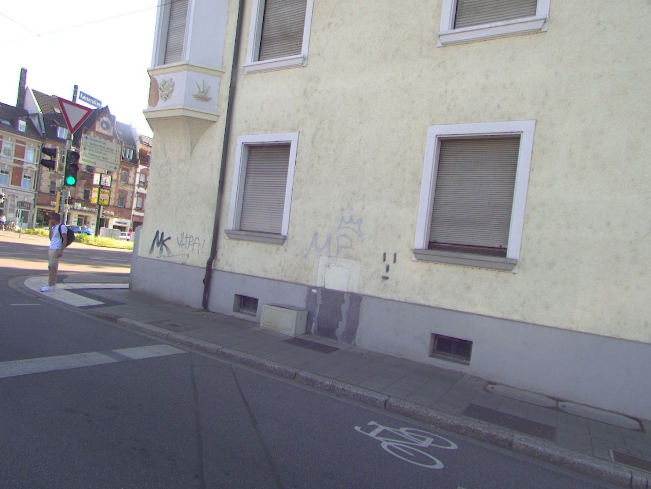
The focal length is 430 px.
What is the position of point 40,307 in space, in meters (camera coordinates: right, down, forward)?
(-5.22, 1.11, 7.65)

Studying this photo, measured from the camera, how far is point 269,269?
8.26 meters

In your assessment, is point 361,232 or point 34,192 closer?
point 361,232

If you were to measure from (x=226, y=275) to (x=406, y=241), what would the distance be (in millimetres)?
3824

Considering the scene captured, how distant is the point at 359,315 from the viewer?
23.6 ft

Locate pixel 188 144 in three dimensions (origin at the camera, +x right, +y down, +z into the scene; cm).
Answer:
(-305, -214, 950)

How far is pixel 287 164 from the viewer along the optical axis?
8.44 meters

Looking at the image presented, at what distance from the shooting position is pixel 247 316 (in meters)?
8.35

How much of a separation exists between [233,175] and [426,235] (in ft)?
14.0

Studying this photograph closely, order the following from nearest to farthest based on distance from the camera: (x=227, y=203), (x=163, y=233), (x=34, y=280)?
(x=227, y=203) → (x=163, y=233) → (x=34, y=280)

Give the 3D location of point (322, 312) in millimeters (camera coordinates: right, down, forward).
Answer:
(-52, 1168, 7541)

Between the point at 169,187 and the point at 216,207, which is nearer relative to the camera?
the point at 216,207

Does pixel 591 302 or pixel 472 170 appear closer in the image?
pixel 591 302

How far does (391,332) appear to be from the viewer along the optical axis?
22.7 ft

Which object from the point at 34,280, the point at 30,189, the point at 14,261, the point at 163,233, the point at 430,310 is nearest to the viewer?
the point at 430,310

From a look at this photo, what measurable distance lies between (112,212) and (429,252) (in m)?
64.6

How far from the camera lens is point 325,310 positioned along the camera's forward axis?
7515 mm

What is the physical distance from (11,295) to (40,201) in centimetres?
5517

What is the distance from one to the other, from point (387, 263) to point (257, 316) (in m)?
2.79

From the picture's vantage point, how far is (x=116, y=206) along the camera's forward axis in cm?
6241

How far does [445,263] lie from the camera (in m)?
6.58

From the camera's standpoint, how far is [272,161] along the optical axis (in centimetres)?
866

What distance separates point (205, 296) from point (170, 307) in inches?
33.6
